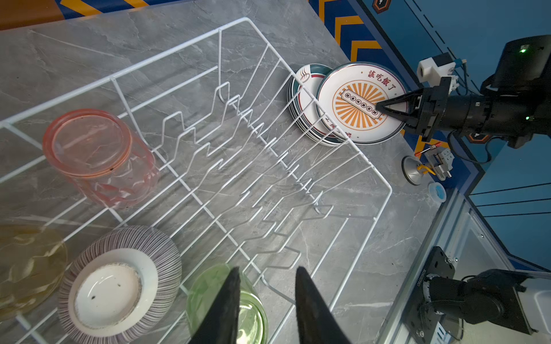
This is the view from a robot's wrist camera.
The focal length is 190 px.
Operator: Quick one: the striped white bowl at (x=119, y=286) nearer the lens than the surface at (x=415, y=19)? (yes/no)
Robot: Yes
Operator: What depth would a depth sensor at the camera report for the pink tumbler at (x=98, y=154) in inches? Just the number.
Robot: 6.8
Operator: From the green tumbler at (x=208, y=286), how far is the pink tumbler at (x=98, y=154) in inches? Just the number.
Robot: 6.3
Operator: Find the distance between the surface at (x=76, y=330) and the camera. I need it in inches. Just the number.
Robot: 6.7
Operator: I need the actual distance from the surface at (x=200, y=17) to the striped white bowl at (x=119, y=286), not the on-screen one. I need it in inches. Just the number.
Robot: 17.8
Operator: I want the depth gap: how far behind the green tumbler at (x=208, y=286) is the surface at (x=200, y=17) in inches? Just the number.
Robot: 7.4
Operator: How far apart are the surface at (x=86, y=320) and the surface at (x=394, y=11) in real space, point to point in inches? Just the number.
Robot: 29.2
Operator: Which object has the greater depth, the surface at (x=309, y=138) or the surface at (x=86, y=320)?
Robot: surface at (x=309, y=138)
